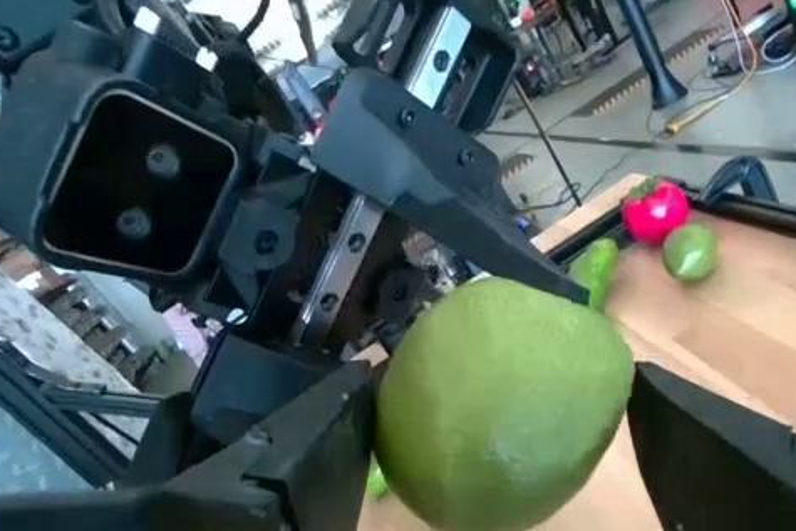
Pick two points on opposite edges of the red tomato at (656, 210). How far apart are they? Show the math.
Actual size ≈ 6.8 cm
Opposite edges: (630, 233), (681, 190)
Size in the image = sqrt((681 - 630)^2 + (233 - 190)^2) = 67 px
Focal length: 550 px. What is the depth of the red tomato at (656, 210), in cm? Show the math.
Depth = focal length * actual size / size in the image = 550 * 6.8 / 67 = 55.8 cm
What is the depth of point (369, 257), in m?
0.173
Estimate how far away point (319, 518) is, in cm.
6.7
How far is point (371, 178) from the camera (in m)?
0.138
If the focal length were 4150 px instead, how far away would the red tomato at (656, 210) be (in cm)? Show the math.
Depth = focal length * actual size / size in the image = 4150 * 6.8 / 67 = 421.2 cm
